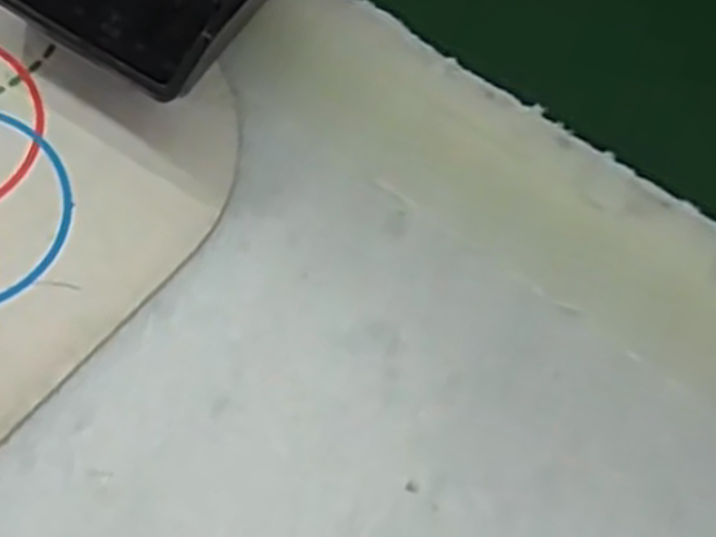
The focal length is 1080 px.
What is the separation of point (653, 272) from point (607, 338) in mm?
40

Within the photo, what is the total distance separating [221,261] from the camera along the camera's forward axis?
455mm

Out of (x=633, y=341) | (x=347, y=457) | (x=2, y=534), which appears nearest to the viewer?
(x=2, y=534)

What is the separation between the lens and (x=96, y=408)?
414 mm

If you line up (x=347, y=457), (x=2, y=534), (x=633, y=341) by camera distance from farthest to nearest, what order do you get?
(x=633, y=341) > (x=347, y=457) > (x=2, y=534)

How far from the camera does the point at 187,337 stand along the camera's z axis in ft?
1.435

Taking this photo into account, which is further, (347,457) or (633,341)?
(633,341)

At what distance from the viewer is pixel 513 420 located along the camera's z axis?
45.2 centimetres

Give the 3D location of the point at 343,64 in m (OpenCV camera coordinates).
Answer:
(-0.008, -0.096, 0.512)

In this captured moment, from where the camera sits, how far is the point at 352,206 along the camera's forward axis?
1.580 ft

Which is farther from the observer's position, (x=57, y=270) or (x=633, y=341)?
(x=633, y=341)

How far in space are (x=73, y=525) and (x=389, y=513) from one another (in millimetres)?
121

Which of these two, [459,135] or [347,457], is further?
[459,135]

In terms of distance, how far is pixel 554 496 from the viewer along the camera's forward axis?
441 mm

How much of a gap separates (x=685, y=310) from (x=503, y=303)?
0.255 ft

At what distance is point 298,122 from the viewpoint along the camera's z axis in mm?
494

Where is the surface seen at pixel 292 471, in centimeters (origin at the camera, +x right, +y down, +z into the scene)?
(-2.6, 7.9, 42.5)

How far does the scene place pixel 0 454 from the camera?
0.395 meters

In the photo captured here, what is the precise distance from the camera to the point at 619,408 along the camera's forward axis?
46.4cm

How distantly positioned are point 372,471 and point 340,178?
13.2 cm

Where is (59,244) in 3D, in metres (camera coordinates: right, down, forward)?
(-0.124, -0.010, 0.438)

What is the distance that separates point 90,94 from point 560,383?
0.238 m
